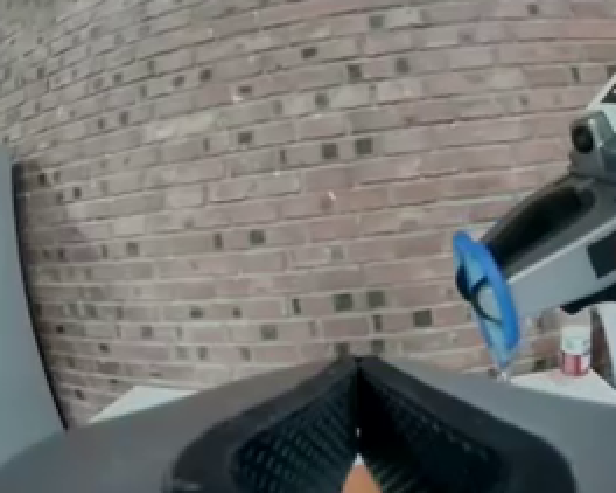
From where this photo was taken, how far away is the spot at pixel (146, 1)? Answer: approximately 779 mm
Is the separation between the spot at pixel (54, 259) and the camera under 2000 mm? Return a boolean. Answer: true
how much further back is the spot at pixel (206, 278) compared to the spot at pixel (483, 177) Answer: approximately 179 mm
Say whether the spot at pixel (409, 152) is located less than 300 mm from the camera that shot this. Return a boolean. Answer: false
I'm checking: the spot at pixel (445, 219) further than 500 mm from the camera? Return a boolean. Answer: true
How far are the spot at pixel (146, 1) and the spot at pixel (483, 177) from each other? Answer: approximately 1039 mm
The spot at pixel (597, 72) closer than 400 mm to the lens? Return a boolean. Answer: false
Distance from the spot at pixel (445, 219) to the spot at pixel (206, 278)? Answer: approximately 605 mm
